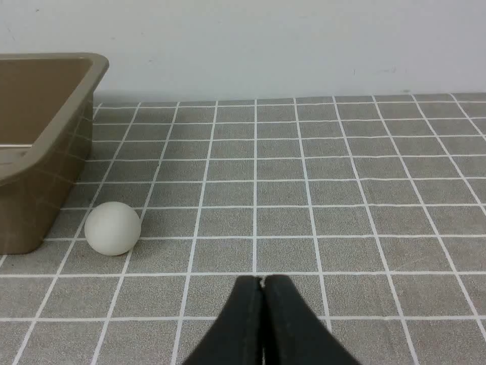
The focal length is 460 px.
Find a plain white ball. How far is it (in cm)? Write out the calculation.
Pixel: (112, 228)
Edge pixels: (84, 228), (140, 228)
Size in the image = 140 - 84 = 56 px
Actual size ≈ 4.0 cm
Distance from the camera = focal length * actual size / size in the image = 460 * 4.0 / 56 = 32.9 cm
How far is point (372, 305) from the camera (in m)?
0.311
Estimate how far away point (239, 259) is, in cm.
34.9
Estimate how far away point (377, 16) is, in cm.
52.4
